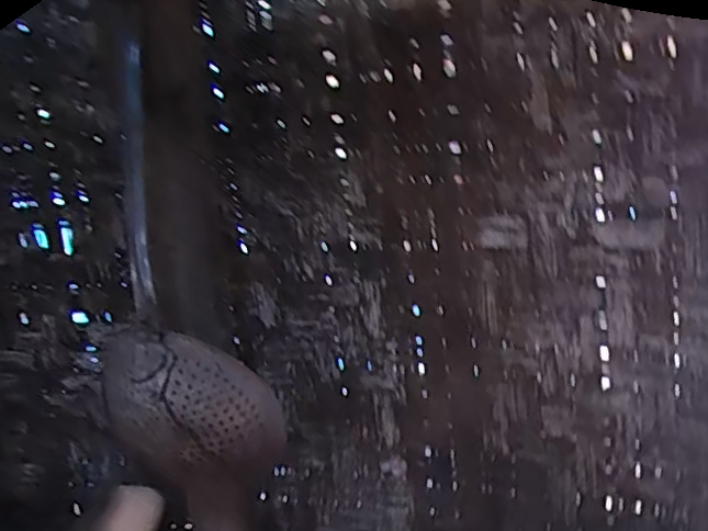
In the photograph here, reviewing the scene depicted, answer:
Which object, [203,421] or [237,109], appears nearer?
[203,421]

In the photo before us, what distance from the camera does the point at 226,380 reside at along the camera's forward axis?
1.909ft

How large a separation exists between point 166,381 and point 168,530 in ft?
1.298

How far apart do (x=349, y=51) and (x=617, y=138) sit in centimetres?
27.6

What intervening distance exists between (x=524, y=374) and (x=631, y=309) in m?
0.128

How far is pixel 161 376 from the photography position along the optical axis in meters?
0.576

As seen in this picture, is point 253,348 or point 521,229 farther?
point 253,348

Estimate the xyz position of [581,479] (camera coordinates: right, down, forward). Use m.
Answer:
(0.241, 0.228, 0.711)

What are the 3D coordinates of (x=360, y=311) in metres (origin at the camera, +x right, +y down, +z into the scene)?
(0.007, 0.051, 0.748)

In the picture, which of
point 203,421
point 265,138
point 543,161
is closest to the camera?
point 203,421

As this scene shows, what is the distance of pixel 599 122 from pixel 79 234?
58.8cm

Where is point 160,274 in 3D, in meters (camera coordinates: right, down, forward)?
(-0.183, 0.009, 0.634)

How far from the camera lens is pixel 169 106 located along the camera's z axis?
59.8cm

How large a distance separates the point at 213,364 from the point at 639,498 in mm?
458

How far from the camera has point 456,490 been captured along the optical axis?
766 millimetres

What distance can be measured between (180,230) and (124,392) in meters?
0.155

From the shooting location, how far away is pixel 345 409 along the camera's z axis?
78.5 cm

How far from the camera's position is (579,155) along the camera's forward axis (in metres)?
0.639

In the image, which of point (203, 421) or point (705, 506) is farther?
point (705, 506)

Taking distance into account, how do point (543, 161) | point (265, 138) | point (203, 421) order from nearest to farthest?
point (203, 421) < point (543, 161) < point (265, 138)

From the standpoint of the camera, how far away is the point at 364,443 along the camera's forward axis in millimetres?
792

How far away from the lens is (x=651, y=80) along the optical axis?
0.605 meters

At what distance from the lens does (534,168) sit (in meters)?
0.654
